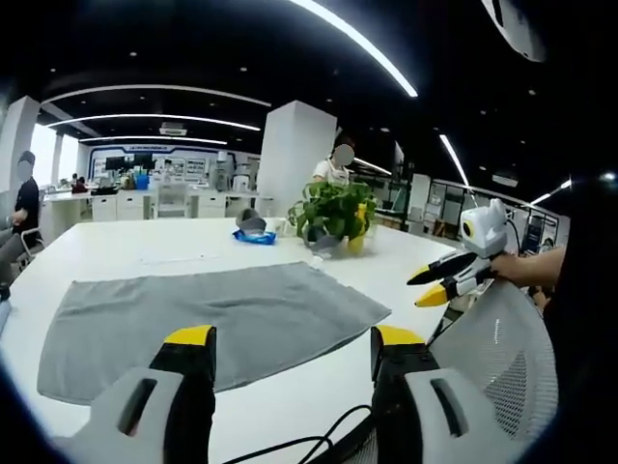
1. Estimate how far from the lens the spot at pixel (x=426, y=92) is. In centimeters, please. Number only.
210.2
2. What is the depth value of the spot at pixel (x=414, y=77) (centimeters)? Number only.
188.2
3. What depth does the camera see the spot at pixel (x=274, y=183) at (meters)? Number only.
3.693
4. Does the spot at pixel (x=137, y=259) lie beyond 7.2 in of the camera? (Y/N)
Y
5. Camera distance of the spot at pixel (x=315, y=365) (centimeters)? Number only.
25.4
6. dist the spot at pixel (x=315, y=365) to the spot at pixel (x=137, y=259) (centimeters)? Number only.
55.0
